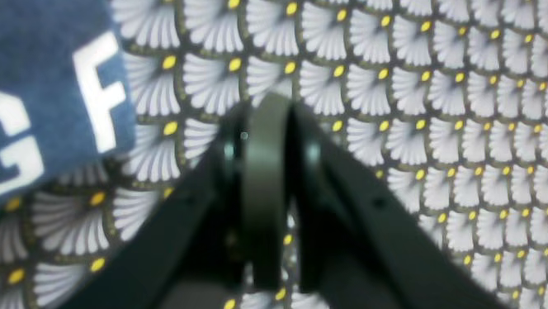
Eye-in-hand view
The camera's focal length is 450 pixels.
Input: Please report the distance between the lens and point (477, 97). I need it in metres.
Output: 0.266 metres
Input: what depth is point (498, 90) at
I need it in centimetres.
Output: 27.3 centimetres
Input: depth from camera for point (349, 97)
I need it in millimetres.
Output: 224 millimetres
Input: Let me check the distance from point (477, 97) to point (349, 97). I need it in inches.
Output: 3.7 inches
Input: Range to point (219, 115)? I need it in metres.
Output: 0.194 metres
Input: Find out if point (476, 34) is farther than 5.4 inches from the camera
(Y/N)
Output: Y
